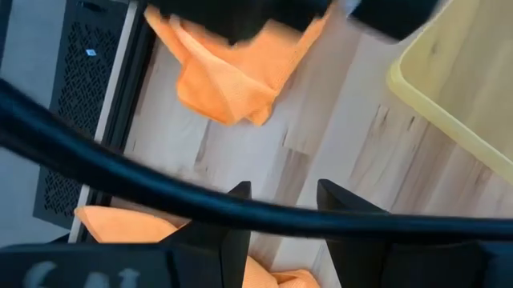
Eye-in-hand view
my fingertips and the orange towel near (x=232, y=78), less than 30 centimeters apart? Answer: Yes.
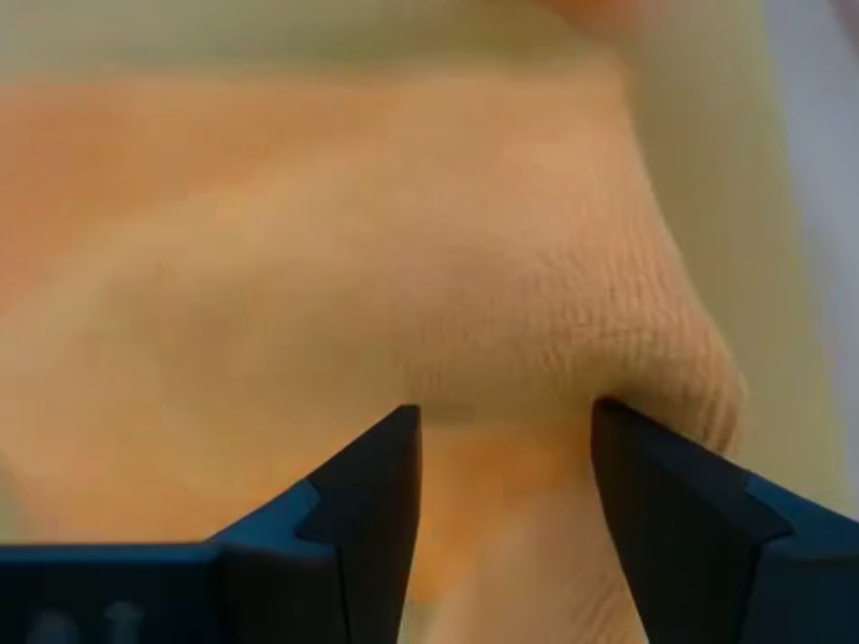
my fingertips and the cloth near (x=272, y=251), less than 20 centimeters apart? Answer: Yes.
